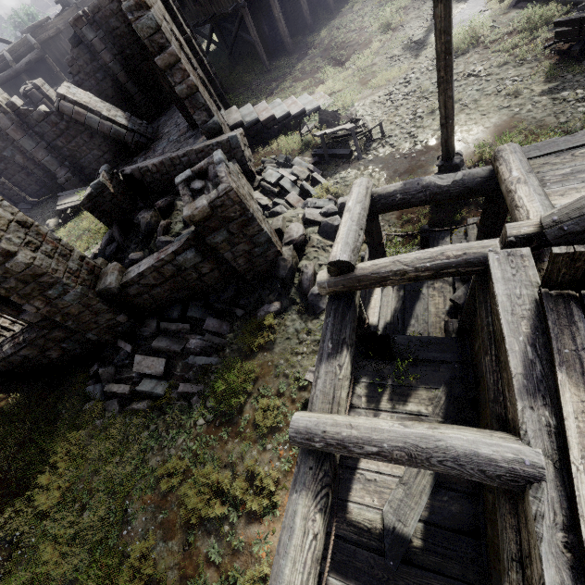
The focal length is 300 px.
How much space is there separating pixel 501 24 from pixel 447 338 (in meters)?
14.3

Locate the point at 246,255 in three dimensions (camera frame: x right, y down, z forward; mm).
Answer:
(-1224, -1009, 7923)

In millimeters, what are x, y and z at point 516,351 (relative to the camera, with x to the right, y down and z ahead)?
(2044, 535, 2715)

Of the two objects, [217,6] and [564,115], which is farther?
[217,6]

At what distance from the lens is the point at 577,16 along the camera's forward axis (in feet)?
27.7

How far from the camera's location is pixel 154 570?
5595 mm

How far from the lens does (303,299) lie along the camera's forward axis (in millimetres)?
8236

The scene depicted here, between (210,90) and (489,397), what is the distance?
56.7ft

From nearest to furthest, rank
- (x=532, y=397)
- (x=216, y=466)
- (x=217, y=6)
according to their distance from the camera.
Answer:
(x=532, y=397) < (x=216, y=466) < (x=217, y=6)

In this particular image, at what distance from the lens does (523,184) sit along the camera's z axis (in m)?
3.85

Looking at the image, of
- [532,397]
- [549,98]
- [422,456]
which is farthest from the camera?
[549,98]

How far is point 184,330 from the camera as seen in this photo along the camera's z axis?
8.46 m

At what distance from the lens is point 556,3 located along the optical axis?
10.9 m

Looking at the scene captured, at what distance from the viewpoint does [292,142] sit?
13.7 m

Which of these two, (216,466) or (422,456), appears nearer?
(422,456)

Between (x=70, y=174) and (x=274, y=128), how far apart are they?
12.8m

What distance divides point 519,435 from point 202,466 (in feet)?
20.2

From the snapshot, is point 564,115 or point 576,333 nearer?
point 576,333

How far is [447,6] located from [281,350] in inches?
296

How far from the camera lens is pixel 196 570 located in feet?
18.0

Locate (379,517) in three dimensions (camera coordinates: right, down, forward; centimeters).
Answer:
(142, 370, 489)

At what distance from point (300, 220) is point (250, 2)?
2215 centimetres

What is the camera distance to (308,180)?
11.4 m
